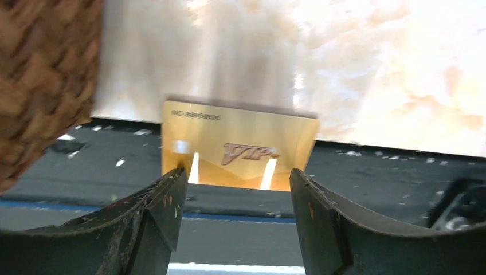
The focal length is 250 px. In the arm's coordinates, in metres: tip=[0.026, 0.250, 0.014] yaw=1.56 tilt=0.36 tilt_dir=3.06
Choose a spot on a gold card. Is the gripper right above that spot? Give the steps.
Gold card: pixel (238, 147)
Going straight down, the gripper lands at: (236, 170)
Gap right in the image ~ 0.002 m
Gap up in the image ~ 0.016 m
Image right, in the arm's axes = (cos(yaw), sin(yaw)) = (cos(1.56), sin(1.56)) = (0.011, 1.000)
Image up, in the arm's axes = (-sin(yaw), cos(yaw)) = (-1.000, 0.011)
Move = gap right * image right + gap up * image up = 0.002 * (0.011, 1.000) + 0.016 * (-1.000, 0.011) = (-0.016, 0.002) m
Target = tip + move = (0.026, 0.250) + (-0.016, 0.002) = (0.010, 0.252) m
Distance to move = sqrt((-0.016)**2 + 0.002**2) = 0.016 m
Lined up (within 0.02 m)? 0.016 < 0.02, so yes
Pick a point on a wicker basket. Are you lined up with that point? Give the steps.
Wicker basket: pixel (49, 28)
Going straight down, the gripper lands at: (236, 170)
Gap right in the image ~ -0.054 m
Gap up in the image ~ 0.083 m
Image right, in the arm's axes = (cos(yaw), sin(yaw)) = (cos(1.56), sin(1.56)) = (0.011, 1.000)
Image up, in the arm's axes = (-sin(yaw), cos(yaw)) = (-1.000, 0.011)
Move = gap right * image right + gap up * image up = -0.054 * (0.011, 1.000) + 0.083 * (-1.000, 0.011) = (-0.084, -0.053) m
Target = tip + move = (0.026, 0.250) + (-0.084, -0.053) = (-0.058, 0.197) m
Distance to move = sqrt((-0.084)**2 + (-0.053)**2) = 0.099 m
Lined up (within 0.02 m)? 0.099 >= 0.02, so no
